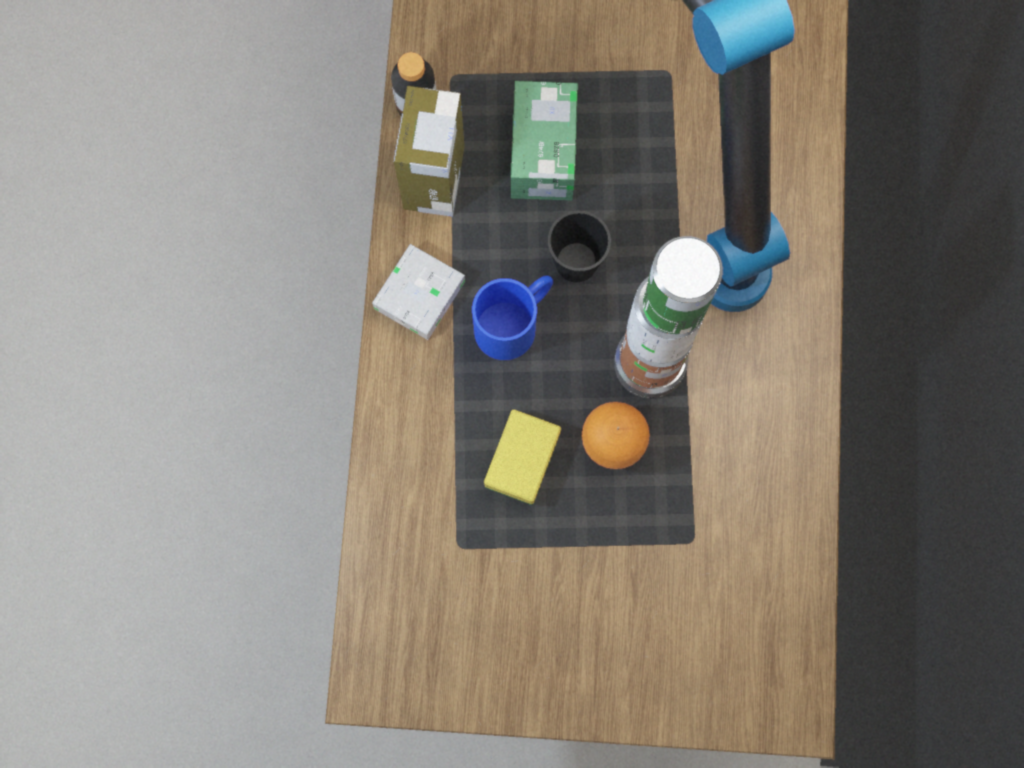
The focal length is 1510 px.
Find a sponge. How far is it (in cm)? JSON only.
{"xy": [522, 457], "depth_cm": 173.4}
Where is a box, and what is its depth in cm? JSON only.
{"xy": [544, 140], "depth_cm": 178.0}
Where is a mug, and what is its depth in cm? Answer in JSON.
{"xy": [507, 316], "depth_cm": 180.0}
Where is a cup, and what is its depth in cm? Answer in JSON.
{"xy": [578, 245], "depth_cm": 182.1}
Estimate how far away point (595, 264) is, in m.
1.735
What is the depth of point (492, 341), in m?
1.719
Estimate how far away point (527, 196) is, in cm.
183.0
